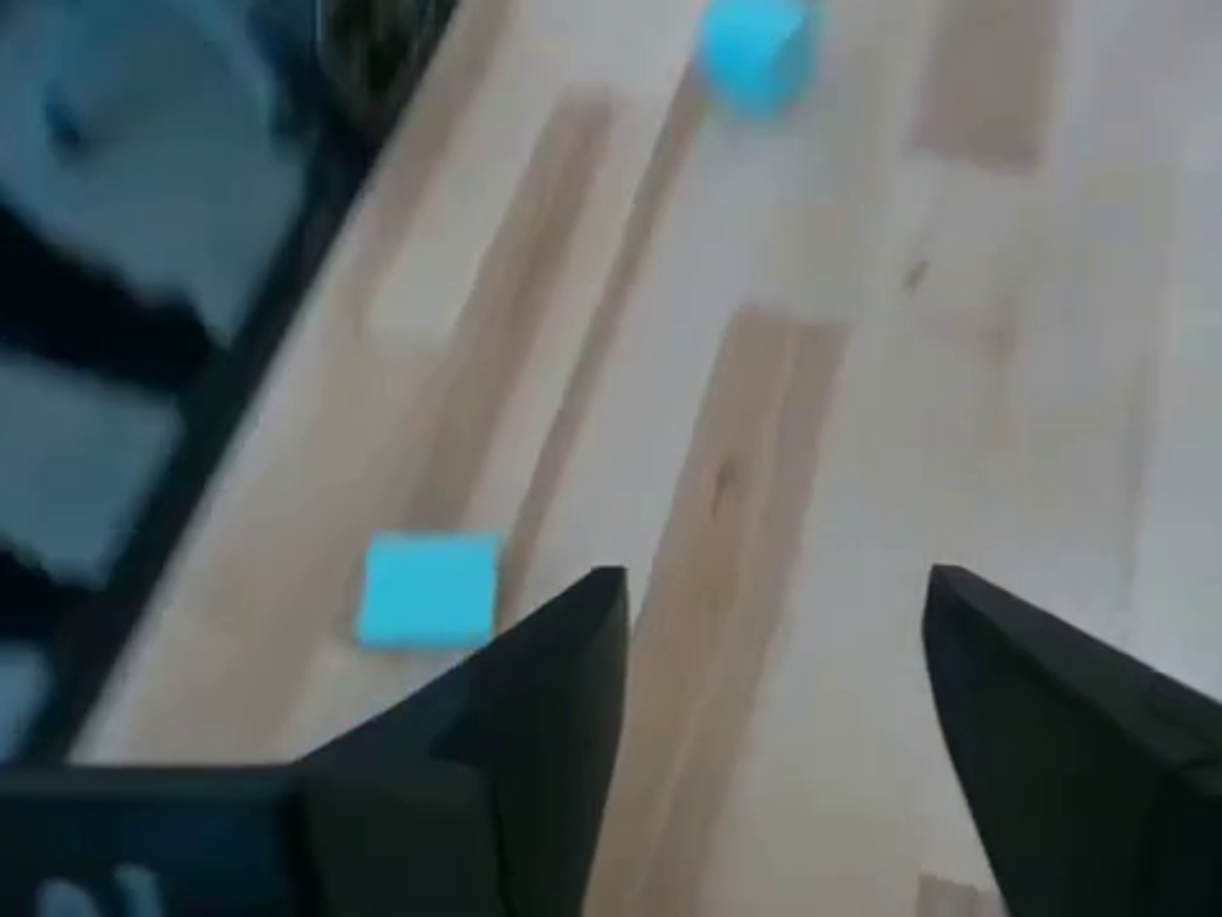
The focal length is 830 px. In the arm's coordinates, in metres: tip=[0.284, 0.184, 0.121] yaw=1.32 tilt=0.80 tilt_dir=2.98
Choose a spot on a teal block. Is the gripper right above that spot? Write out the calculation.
Teal block: at (428, 571)
Where the gripper would land: (786, 730)
Offset right in the picture: about -0.107 m
Offset up in the picture: about 0.046 m
Picture right, in the arm's axes = (cos(yaw), sin(yaw)) = (cos(1.32), sin(1.32)) = (0.248, 0.969)
Picture up, in the arm's axes = (-sin(yaw), cos(yaw)) = (-0.969, 0.248)
Move = offset right * picture right + offset up * picture up = -0.107 * (0.248, 0.969) + 0.046 * (-0.969, 0.248) = (-0.071, -0.092) m
Goal = tip + move = (0.284, 0.184) + (-0.071, -0.092) = (0.213, 0.092) m
Distance to move = sqrt((-0.071)^2 + (-0.092)^2) = 0.116 m
Lined up (within 0.02 m)? 0.116 >= 0.02, so no
